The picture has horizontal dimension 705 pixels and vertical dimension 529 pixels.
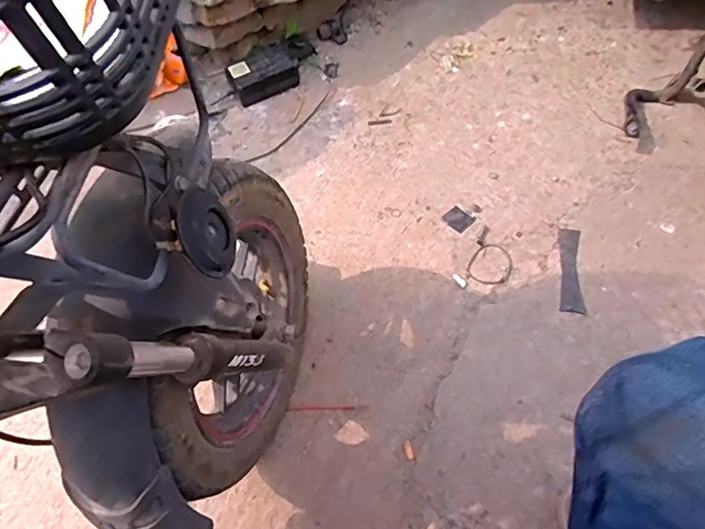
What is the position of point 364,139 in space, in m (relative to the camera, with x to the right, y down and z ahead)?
(0.025, -0.258, 1.055)

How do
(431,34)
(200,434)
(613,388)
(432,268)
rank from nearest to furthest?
(613,388)
(200,434)
(432,268)
(431,34)

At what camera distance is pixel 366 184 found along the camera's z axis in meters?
0.99

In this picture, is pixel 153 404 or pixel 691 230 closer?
pixel 153 404

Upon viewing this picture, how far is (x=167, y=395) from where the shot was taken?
1.523 feet

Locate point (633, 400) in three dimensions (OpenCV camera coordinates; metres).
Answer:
(0.166, 0.080, 0.303)

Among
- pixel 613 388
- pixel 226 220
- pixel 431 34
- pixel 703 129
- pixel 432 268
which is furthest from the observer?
pixel 431 34

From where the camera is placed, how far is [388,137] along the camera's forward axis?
1055mm

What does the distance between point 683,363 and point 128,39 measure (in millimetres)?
360

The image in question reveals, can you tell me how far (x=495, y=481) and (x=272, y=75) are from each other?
879 millimetres

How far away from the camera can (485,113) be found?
1083 mm

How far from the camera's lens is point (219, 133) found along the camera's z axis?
3.579ft

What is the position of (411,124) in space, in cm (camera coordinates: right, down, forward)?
(12.3, -29.1, 106.6)

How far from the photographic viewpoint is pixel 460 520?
0.65m

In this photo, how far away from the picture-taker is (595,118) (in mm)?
1054

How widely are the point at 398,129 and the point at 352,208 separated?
8.72 inches

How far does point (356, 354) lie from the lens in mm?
803

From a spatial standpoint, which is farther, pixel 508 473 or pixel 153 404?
pixel 508 473

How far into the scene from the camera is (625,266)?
32.99 inches

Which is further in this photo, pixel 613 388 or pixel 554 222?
pixel 554 222

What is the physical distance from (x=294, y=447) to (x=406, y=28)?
995 millimetres

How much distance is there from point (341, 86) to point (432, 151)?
28.0 cm

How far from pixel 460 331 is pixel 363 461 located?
244 mm
